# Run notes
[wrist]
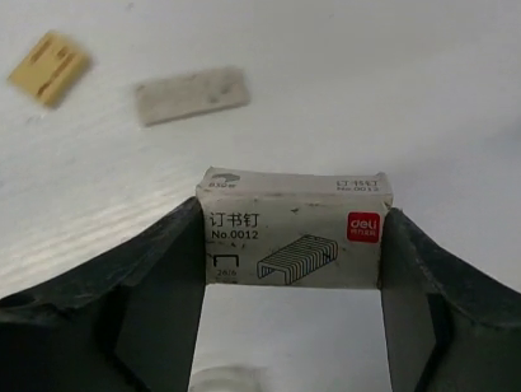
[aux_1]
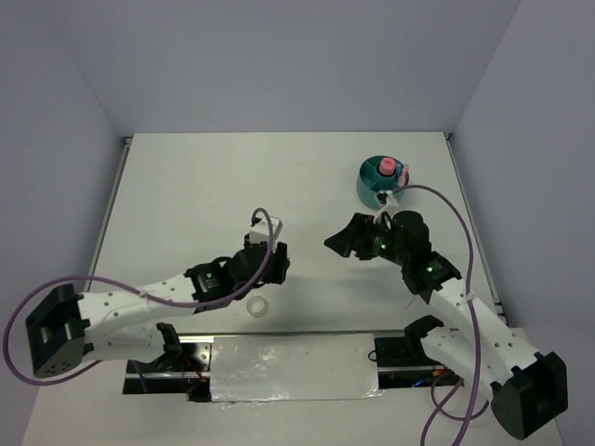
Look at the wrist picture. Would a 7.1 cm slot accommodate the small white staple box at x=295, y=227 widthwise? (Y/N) Y
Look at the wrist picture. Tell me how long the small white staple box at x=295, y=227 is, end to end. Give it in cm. about 4.6 cm
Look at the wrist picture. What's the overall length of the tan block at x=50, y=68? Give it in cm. about 3.5 cm
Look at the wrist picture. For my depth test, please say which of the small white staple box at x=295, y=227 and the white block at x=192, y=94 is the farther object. the white block
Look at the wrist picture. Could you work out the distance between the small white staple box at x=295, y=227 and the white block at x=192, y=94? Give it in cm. about 14.8 cm
